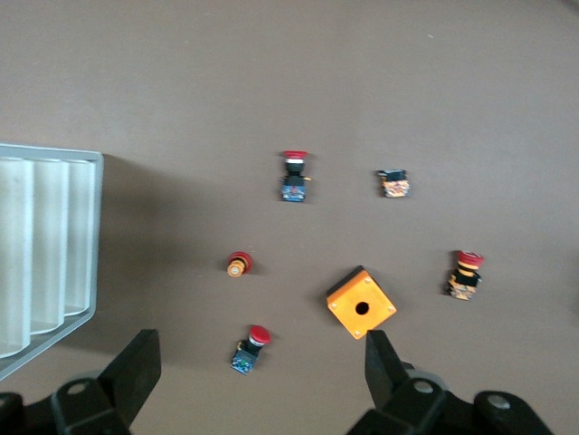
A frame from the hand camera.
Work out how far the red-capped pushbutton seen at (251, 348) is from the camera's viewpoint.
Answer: 58.8 cm, roughly.
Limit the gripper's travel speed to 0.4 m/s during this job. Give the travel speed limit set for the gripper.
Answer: 0.4 m/s
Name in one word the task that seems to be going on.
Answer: Sorting
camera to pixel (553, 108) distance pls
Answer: Close to 53.6 cm.
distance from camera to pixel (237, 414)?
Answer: 63.4 cm or so.
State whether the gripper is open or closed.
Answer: It is open
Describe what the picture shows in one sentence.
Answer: Two black gripper fingers are above a plain grey-brown surface with an orange cube-like object, several small parts, most with red tops, and a pale ridged tray at the left edge.
